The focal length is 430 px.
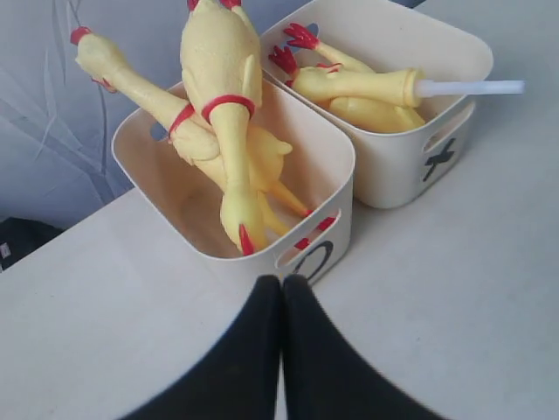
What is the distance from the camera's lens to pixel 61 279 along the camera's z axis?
1.775ft

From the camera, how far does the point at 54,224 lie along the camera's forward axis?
80.7cm

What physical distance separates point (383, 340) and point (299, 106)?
0.251m

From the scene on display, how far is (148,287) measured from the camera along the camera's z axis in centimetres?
51.2

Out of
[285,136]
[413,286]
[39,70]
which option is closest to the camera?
[413,286]

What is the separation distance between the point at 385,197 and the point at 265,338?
1.395ft

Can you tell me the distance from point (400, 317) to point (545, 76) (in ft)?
1.371

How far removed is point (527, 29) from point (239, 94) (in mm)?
522

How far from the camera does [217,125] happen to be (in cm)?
41.5

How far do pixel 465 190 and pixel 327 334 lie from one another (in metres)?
0.486

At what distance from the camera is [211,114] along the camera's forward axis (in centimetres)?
41.6

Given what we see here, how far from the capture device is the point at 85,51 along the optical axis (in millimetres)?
469

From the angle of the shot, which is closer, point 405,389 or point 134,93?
point 405,389

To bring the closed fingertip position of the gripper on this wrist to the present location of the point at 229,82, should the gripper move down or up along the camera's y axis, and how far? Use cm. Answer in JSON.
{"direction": "up", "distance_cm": 13.6}

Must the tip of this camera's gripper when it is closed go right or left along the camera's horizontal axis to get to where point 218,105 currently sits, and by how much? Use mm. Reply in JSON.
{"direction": "left", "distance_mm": 59}

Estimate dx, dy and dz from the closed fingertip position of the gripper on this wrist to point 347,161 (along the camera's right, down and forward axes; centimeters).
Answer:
(6.3, -5.9, 28.6)

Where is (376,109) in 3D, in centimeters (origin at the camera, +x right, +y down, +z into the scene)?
(11.1, -9.1, 48.6)

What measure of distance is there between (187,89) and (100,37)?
122 millimetres

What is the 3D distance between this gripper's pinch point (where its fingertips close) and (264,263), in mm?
243

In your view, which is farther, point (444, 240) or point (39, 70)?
point (39, 70)

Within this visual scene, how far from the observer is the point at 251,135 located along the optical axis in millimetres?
454

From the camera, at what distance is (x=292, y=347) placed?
0.273ft

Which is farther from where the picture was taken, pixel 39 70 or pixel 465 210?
pixel 39 70

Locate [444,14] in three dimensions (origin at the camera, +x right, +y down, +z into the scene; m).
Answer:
(0.281, -0.298, 0.737)

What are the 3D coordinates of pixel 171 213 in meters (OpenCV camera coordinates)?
(-0.138, 0.030, 0.552)

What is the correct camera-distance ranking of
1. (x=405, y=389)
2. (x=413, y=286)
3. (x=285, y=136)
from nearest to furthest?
(x=405, y=389), (x=413, y=286), (x=285, y=136)

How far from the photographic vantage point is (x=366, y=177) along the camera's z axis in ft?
1.537
